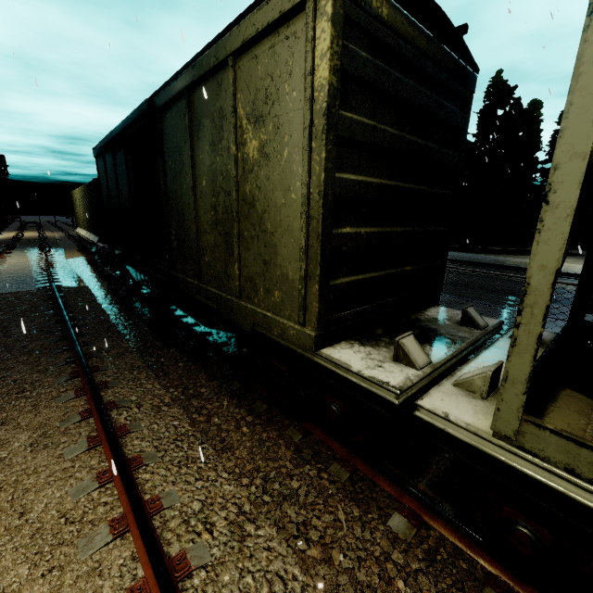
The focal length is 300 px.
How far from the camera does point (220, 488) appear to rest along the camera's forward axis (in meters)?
3.28

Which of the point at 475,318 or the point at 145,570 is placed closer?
the point at 145,570

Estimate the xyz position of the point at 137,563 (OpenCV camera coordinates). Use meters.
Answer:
(-1.34, 2.25, 2.49)

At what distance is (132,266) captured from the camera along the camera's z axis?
8055mm

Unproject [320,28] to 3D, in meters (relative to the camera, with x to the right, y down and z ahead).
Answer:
(0.20, -2.23, 2.46)

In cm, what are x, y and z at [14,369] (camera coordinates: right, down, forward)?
(-522, 135, 548)

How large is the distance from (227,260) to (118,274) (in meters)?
12.0

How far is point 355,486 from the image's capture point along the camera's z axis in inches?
128

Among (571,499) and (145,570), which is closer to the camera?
(571,499)

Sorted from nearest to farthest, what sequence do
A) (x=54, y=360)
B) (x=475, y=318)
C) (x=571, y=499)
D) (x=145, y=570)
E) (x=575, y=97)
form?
(x=575, y=97), (x=571, y=499), (x=145, y=570), (x=475, y=318), (x=54, y=360)

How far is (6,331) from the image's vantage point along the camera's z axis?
717 centimetres

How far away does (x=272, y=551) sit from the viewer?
2689 millimetres

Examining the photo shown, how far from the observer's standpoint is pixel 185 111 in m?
4.48

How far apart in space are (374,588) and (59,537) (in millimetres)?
2803

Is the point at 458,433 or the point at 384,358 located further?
the point at 384,358

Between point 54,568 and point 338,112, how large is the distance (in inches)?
180

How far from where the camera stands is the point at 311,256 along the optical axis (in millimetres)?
2959

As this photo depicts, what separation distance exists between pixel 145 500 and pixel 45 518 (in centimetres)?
90

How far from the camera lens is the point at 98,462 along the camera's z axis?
3.48 m

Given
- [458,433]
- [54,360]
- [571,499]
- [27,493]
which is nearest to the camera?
[571,499]

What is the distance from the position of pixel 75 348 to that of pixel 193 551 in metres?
4.93

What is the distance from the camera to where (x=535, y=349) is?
1735 millimetres

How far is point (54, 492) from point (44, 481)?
0.83 ft
